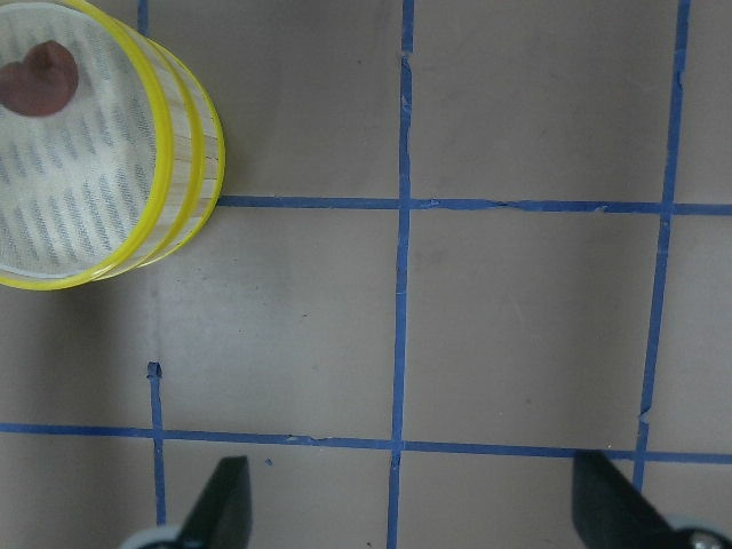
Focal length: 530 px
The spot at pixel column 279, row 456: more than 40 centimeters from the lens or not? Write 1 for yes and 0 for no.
1
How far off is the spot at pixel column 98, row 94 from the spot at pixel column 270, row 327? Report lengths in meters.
~0.247 meters
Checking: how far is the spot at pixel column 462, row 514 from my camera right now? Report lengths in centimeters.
Around 53.3 centimeters.
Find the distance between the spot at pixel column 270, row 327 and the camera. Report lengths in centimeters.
Maybe 51.9 centimeters.
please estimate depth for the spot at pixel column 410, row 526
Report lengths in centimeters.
The camera is 53.9 centimeters from the spot at pixel column 410, row 526.
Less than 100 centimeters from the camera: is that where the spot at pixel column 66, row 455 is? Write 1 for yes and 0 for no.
1
